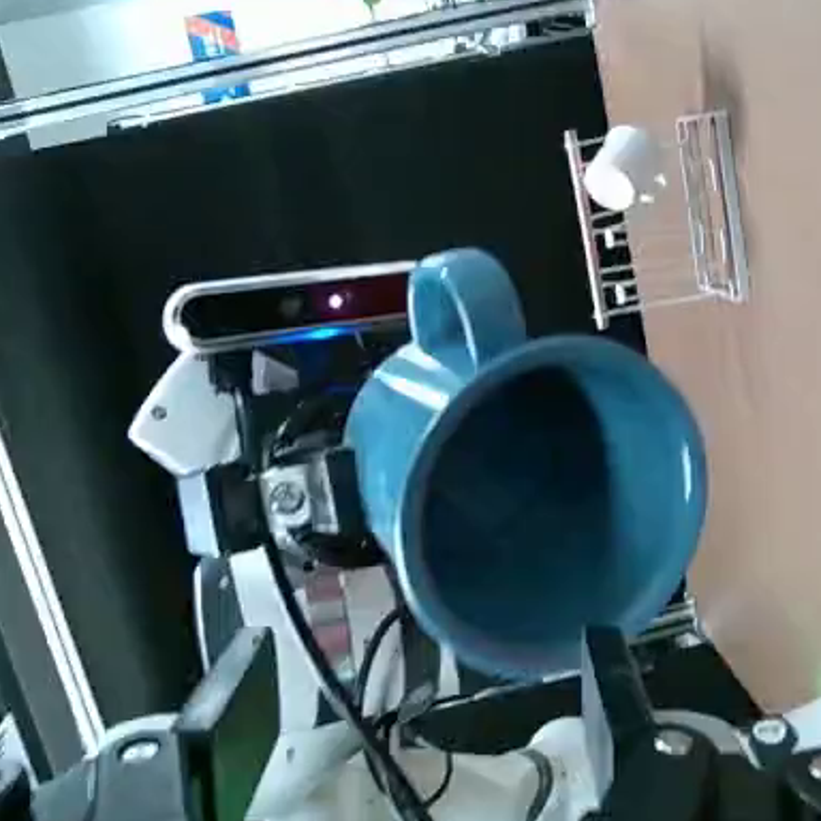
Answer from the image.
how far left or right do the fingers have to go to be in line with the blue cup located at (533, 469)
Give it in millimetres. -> Right: 24 mm
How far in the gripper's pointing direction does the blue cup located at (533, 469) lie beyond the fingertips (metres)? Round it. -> 0.07 m
